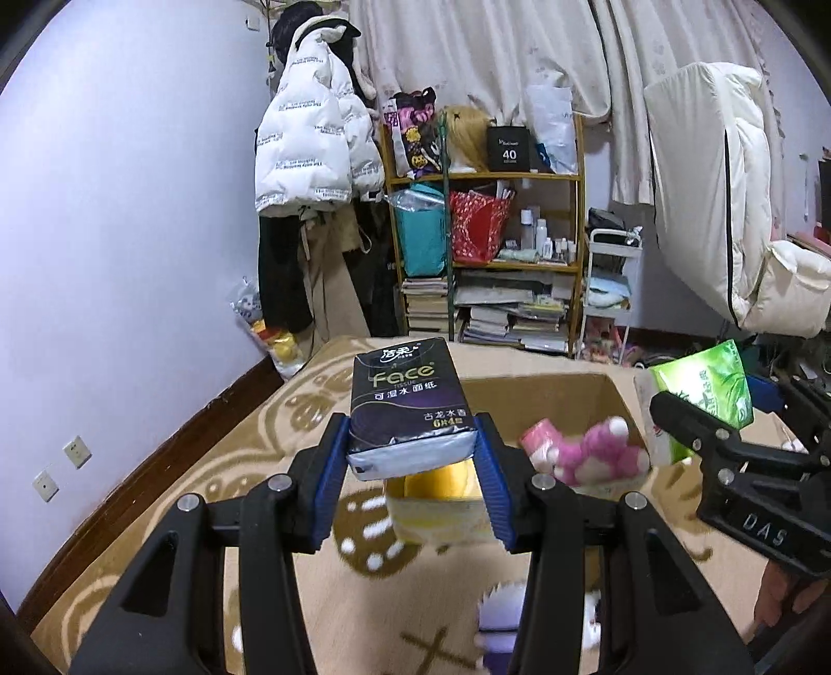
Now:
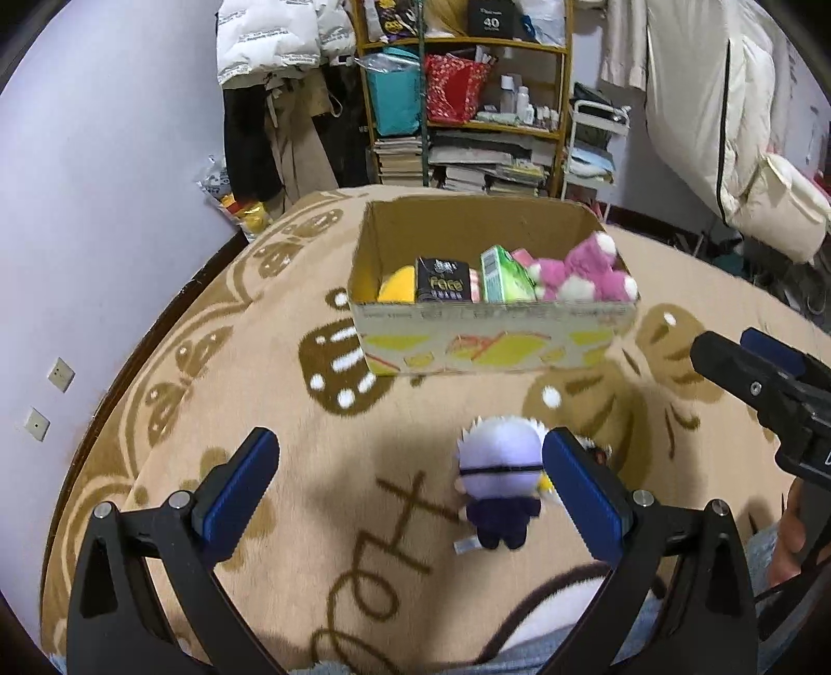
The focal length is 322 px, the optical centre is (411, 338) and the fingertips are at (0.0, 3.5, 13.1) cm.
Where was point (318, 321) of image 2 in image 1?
[349, 487]
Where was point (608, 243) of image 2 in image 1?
[622, 427]
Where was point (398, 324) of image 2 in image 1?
[427, 511]
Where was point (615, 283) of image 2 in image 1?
[629, 462]
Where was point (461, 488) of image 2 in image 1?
[479, 643]
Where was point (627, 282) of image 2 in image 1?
[639, 457]
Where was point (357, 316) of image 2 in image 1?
[389, 499]
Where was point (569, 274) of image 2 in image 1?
[585, 457]
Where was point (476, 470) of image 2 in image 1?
[493, 630]
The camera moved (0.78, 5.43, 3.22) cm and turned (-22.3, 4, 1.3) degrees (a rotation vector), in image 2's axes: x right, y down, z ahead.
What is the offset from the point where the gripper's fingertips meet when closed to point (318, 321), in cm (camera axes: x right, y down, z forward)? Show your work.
In image 1: (349, 487)
Lens distortion: too large to triangulate
Depth by eye ≈ 35.6 cm
Right of the camera ≈ -10.6 cm
Down from the camera ≈ -2.0 cm
From the fingertips = (right, down, depth) - fingertips = (-10.6, -2.0, 35.6) - (0.0, 3.5, 13.1) = (-10.6, -5.5, 22.5) cm
Is that point where the fingertips would close? no
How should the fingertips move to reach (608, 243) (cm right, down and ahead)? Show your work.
In image 1: (622, 427)
Lens distortion: too large to triangulate
Depth by eye ≈ 21.0 cm
Right of the camera ≈ 15.6 cm
Down from the camera ≈ -7.5 cm
From the fingertips = (right, down, depth) - fingertips = (15.6, -7.5, 21.0) - (0.0, 3.5, 13.1) = (15.6, -11.0, 7.9) cm
Is that point where the fingertips would close? no
